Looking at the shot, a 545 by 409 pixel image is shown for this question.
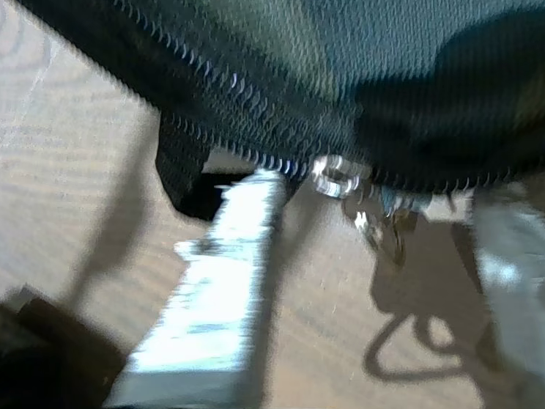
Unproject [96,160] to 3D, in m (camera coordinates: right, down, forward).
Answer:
(-0.108, -0.027, 0.313)

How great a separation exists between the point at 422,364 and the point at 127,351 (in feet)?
0.65

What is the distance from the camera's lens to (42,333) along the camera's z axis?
0.36 meters

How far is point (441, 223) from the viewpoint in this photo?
244 millimetres

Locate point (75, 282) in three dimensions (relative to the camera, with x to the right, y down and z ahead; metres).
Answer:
(-0.132, 0.053, 0.341)

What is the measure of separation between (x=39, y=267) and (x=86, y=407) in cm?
10.9

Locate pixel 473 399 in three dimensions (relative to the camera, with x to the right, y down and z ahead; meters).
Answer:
(0.116, 0.113, 0.256)

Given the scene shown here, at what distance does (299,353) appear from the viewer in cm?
29.0

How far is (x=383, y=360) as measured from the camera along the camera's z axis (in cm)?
27.2

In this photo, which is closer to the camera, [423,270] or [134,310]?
[423,270]

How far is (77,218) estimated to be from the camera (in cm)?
32.8

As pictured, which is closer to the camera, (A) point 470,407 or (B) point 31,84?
(A) point 470,407

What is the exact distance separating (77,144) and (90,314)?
0.12 m

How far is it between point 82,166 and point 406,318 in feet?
0.73

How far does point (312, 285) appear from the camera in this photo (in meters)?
0.28

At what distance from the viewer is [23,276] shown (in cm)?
35.7

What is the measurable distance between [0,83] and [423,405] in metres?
0.33

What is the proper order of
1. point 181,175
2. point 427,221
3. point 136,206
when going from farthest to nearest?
point 136,206
point 427,221
point 181,175

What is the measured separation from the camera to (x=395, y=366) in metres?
0.27

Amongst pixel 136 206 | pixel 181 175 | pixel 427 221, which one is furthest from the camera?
pixel 136 206

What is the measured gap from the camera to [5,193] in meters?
0.35

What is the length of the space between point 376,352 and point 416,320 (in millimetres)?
33

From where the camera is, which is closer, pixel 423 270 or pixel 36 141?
pixel 423 270
